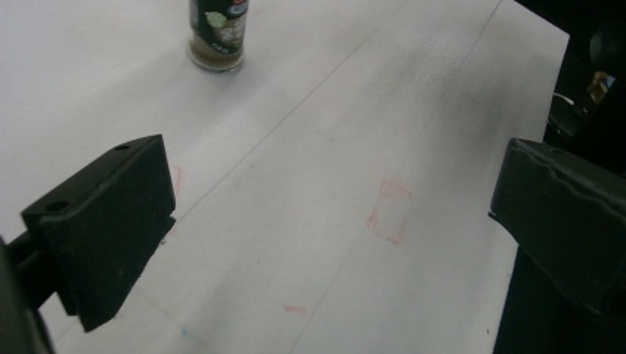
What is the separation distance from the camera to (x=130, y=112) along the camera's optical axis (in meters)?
0.204

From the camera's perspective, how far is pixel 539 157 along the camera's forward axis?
70mm

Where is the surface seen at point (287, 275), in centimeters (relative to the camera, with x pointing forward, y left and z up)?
(18.5, 1.5, -5.7)

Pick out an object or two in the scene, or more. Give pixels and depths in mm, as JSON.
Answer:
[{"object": "spice jar", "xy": [220, 33], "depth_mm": 207}]

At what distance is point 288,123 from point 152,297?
14.1 cm

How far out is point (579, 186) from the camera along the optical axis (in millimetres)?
62

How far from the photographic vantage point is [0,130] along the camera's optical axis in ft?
0.580

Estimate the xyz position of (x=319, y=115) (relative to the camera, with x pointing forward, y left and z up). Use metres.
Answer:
(0.249, -0.005, 0.048)

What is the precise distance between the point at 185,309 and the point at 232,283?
1.02 inches

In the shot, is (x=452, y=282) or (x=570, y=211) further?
(x=452, y=282)

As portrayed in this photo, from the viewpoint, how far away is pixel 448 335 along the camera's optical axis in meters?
0.196

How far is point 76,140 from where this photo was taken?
186 millimetres

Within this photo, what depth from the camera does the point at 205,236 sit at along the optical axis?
0.182 m

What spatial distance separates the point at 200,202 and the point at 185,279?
0.146 ft

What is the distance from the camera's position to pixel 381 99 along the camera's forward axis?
0.911 feet

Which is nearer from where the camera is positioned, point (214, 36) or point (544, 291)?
point (214, 36)

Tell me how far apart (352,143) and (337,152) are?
16 millimetres

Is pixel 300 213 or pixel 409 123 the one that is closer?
pixel 300 213
